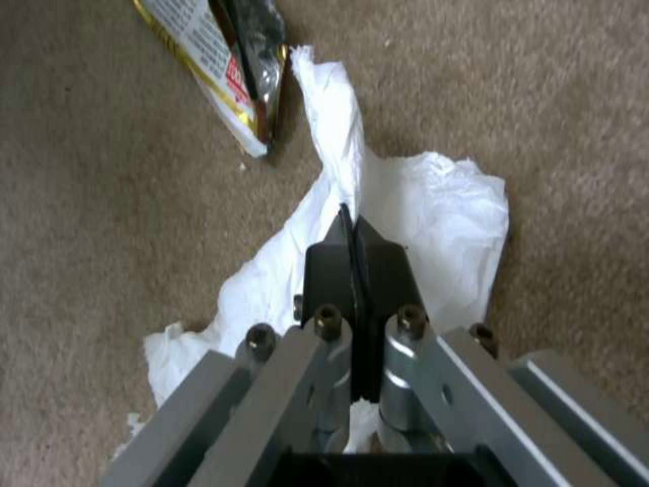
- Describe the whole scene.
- A gripper with metal arms and black fingers is pinching a crumpled white tissue or paper on a brown carpet. A shiny wrapper with gold edges and printed text lies near the top of the view.
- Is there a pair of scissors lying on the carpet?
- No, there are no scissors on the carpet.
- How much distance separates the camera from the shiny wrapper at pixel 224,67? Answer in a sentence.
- Looking through the camera, the shiny wrapper at pixel 224,67 is about 18.2 cm away.
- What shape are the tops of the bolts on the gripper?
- The tops of the bolts are round.
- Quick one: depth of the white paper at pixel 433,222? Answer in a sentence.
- The distance between the lens and the white paper at pixel 433,222 is 14.0 cm.
